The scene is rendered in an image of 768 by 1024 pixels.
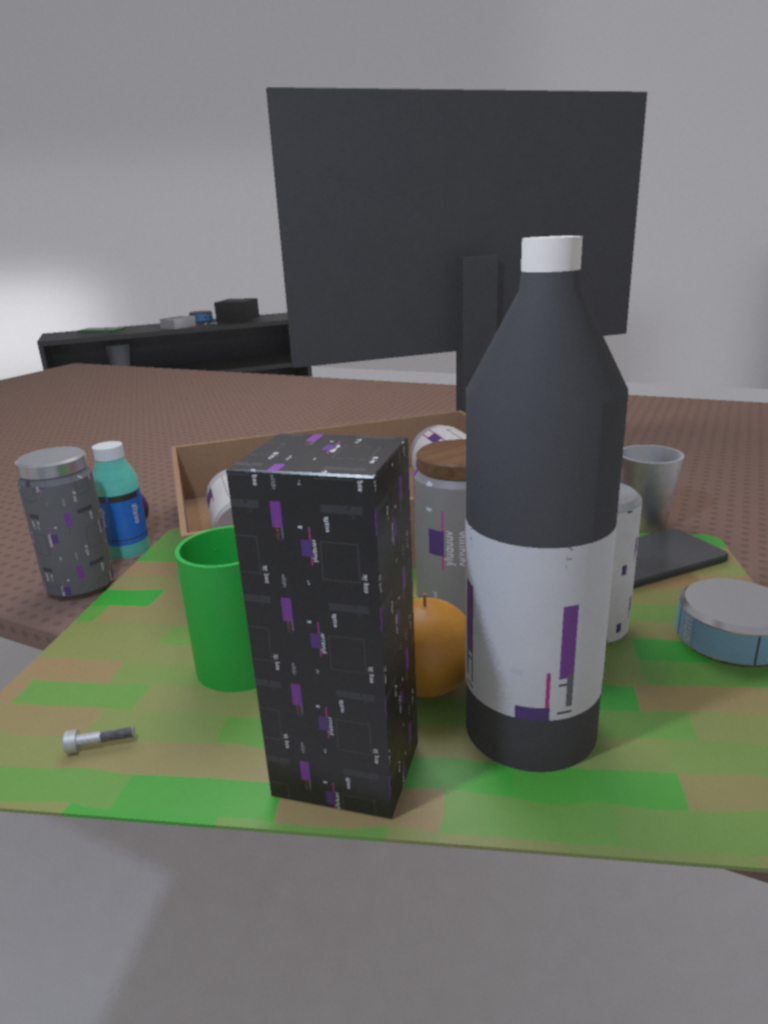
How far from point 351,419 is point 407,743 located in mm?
903

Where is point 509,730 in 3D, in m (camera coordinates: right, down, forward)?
(0.078, 0.135, 0.425)

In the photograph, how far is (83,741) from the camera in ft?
1.520

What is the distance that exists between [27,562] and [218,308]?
1910mm

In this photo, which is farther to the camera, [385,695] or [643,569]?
[643,569]

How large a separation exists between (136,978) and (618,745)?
39.75 inches

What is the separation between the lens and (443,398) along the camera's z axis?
139.4cm

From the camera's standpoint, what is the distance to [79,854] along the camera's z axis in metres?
1.301

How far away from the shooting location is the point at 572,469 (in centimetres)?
35.5

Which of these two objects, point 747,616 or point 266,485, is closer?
point 266,485

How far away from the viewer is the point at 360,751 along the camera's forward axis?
38.8 centimetres

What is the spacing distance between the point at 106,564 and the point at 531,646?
0.459 m

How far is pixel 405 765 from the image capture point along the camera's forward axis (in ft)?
1.398

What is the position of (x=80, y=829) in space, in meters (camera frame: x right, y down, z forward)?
(-0.598, 0.626, 1.356)

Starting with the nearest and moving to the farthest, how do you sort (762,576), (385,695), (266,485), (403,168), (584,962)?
(266,485) < (385,695) < (762,576) < (403,168) < (584,962)

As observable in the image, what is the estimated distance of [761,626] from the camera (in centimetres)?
50.8

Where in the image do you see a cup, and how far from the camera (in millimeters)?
(652, 481), 719 millimeters

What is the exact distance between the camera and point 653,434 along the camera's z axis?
1098 mm
